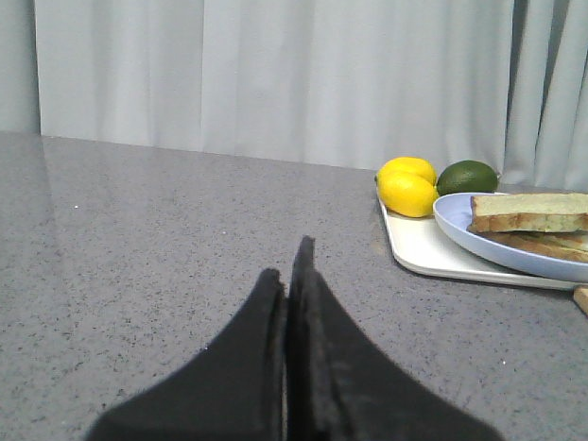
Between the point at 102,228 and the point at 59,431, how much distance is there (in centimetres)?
27.8

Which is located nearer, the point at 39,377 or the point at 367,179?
the point at 39,377

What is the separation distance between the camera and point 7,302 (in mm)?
383

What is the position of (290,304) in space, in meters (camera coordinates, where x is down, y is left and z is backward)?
(0.021, 0.001, -0.118)

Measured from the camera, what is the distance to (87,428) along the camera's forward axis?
0.279 metres

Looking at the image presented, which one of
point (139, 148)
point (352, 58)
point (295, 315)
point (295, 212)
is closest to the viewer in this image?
point (295, 315)

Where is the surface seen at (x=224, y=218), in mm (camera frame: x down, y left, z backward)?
(-2, 85, -564)

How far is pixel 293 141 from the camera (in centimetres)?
79.7

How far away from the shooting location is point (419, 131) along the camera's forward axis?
0.776 meters

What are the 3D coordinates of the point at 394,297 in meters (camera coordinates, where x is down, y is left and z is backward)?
(0.071, -0.093, -0.431)

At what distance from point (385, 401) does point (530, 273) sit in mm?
451

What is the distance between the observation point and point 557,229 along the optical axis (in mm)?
471

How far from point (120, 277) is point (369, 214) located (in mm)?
322

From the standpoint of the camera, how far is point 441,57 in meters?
0.721

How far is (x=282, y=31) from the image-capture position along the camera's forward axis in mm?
724

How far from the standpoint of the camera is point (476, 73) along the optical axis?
72.7 centimetres

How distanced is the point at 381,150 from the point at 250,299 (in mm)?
723

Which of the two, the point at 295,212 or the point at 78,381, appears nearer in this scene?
the point at 78,381

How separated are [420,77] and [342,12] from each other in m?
0.160

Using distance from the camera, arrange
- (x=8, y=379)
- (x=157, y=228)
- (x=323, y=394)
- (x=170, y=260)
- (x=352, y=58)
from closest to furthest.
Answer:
(x=323, y=394) → (x=8, y=379) → (x=170, y=260) → (x=157, y=228) → (x=352, y=58)

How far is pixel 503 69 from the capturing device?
0.707m

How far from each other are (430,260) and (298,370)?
0.430 m

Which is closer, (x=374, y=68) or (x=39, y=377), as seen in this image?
(x=39, y=377)
